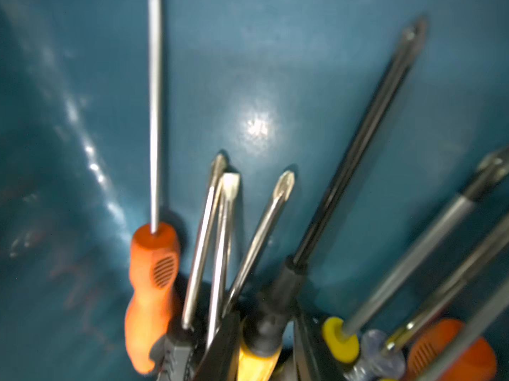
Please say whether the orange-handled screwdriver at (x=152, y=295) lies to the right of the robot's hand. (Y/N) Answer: N
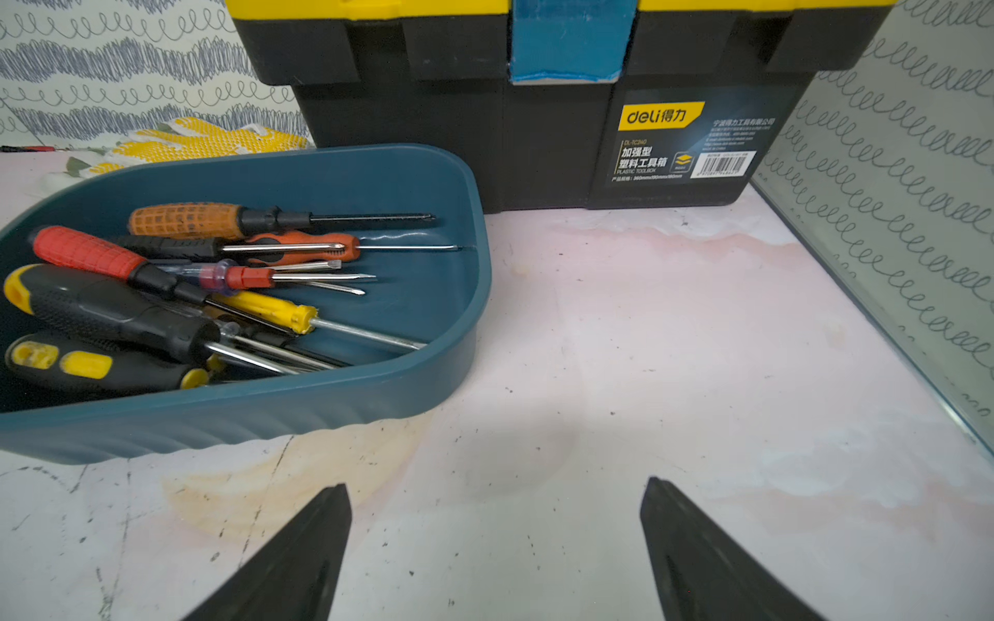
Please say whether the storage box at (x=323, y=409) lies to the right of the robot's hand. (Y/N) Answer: N
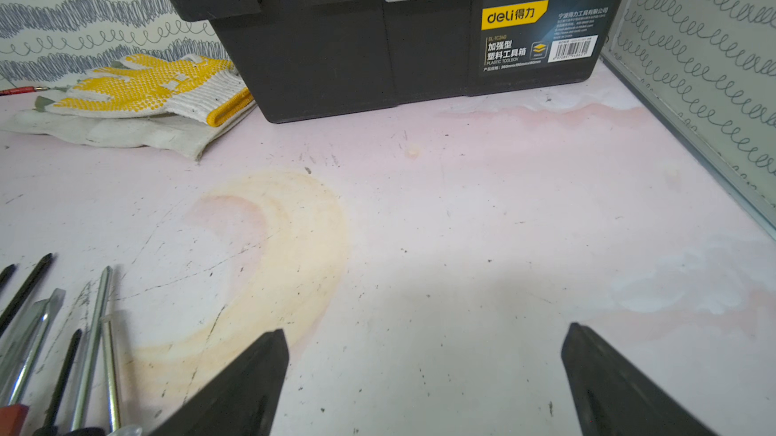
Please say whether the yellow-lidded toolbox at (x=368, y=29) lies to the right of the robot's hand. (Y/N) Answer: N
